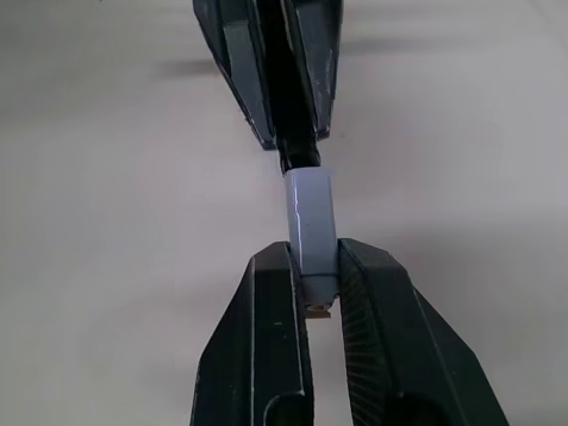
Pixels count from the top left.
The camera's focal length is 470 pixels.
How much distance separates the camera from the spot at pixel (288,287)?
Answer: Roughly 76 mm.
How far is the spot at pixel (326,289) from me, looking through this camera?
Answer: Roughly 94 mm.
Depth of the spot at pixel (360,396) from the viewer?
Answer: Roughly 74 mm.
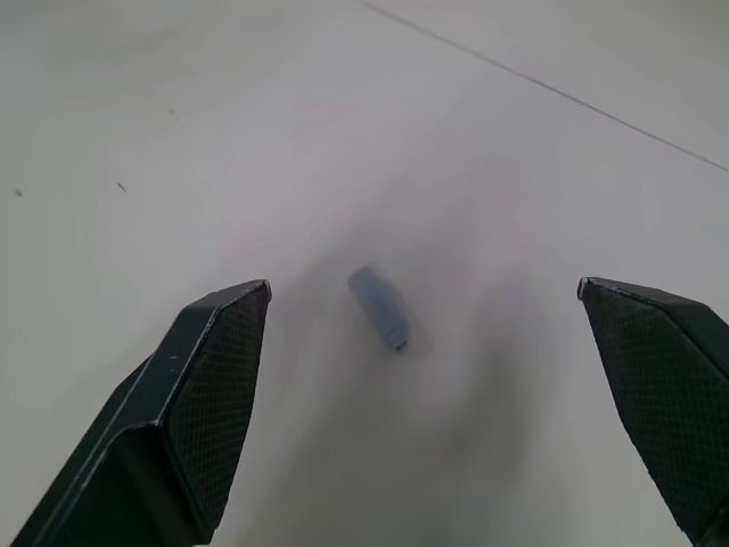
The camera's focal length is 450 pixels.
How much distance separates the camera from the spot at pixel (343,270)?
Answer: Roughly 162 mm.
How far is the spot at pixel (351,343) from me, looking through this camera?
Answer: Roughly 150 mm.
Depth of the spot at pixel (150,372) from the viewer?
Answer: Roughly 63 mm.
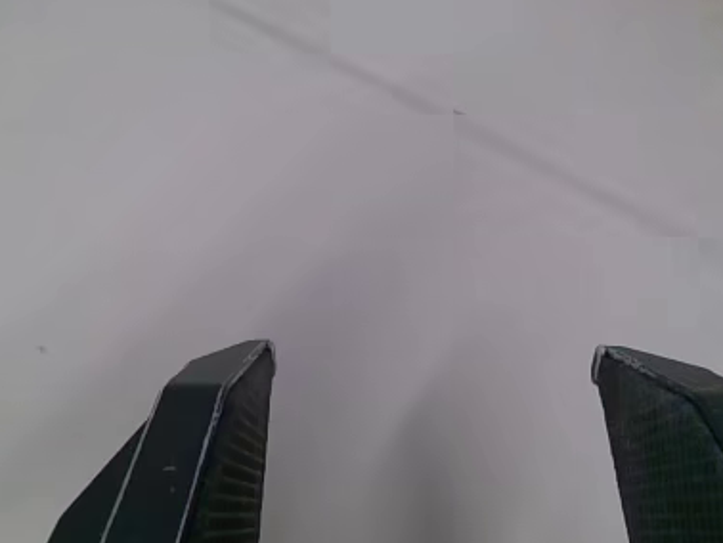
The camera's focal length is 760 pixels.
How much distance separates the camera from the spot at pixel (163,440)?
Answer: Roughly 69 mm.
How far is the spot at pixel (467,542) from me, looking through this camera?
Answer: Roughly 139 mm.
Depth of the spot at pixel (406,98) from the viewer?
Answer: Roughly 228 mm.
